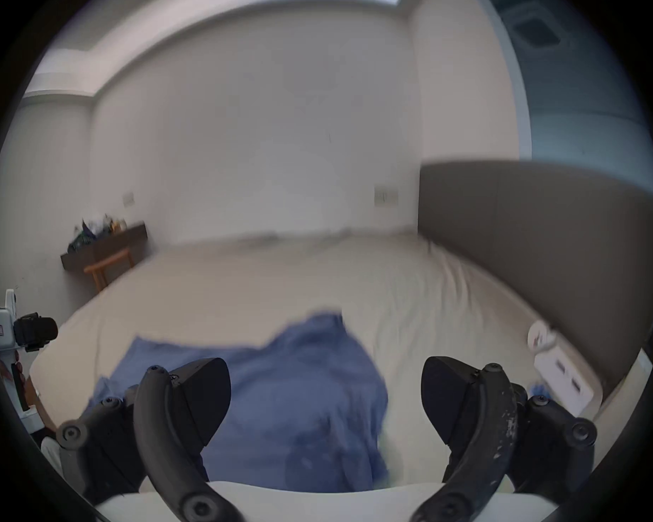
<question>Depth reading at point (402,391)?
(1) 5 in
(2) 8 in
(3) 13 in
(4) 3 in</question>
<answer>(3)</answer>
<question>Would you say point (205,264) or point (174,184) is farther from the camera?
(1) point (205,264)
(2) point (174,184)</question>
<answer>(2)</answer>
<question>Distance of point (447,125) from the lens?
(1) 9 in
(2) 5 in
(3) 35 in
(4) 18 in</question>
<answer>(3)</answer>
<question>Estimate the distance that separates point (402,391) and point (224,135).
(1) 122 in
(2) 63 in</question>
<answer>(2)</answer>
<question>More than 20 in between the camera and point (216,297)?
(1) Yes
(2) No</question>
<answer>(1)</answer>
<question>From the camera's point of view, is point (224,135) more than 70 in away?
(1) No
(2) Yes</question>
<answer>(1)</answer>
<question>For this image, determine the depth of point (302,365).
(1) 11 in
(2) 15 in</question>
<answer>(2)</answer>
